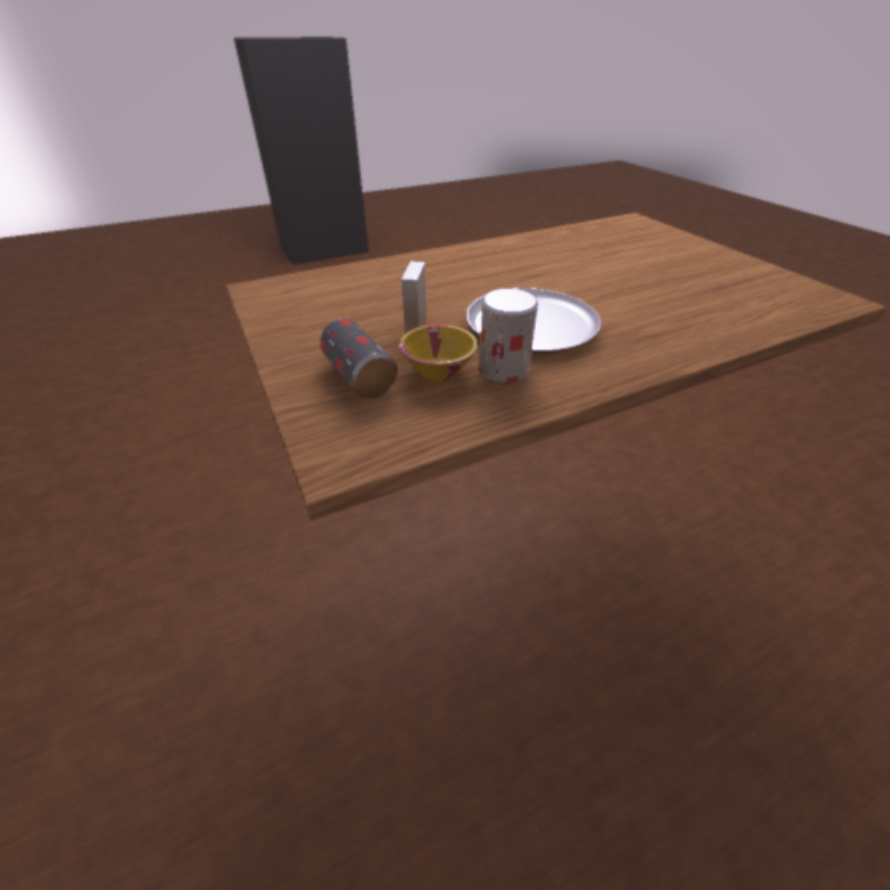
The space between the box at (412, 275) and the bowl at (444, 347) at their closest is 4.8 cm.
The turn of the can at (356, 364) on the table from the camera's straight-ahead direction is 32 deg.
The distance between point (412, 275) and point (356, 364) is 19.7 cm.
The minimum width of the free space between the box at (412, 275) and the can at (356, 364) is 7.6 cm.
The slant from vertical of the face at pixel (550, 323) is 90 deg.
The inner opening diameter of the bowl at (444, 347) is 9.8 cm.
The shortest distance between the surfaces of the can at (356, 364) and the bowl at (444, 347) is 1.8 cm.
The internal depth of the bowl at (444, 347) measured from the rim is 4.0 cm.
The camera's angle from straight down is 48 deg.
